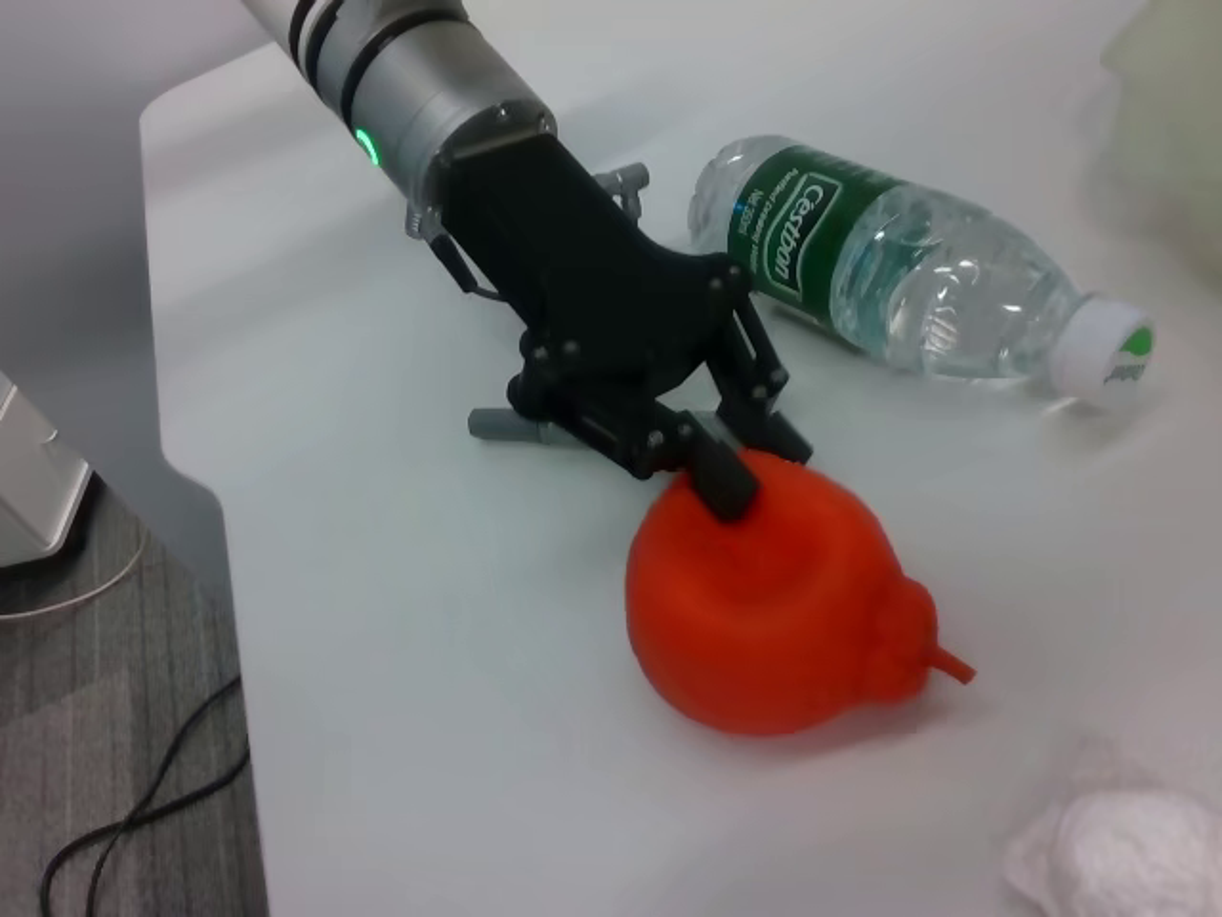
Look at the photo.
the bottle @ (898, 266) long side (centimeters)	18
camera range to the bottle @ (898, 266) (centimeters)	39
the bottle @ (898, 266) width, estimated (centimeters)	6
